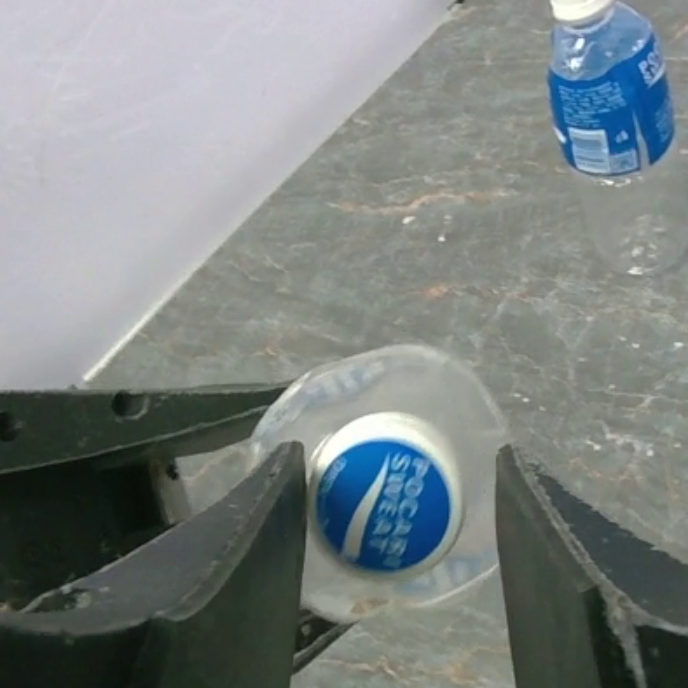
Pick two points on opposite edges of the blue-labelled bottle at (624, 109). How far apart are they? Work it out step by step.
Physical span ≈ 6.4 cm
Opposite edges: (554, 121), (671, 102)
Span in pixels = √((671 - 554)² + (121 - 102)²) = 119 px
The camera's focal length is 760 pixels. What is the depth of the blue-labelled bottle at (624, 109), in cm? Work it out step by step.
Depth = focal length · physical span / span in pixels = 760 · 6.4 / 119 = 40.9 cm
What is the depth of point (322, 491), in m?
0.14
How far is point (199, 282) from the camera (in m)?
0.73
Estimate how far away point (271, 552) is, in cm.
10.2
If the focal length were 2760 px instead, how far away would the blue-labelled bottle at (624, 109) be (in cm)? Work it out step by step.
Depth = focal length · physical span / span in pixels = 2760 · 6.4 / 119 = 148.4 cm
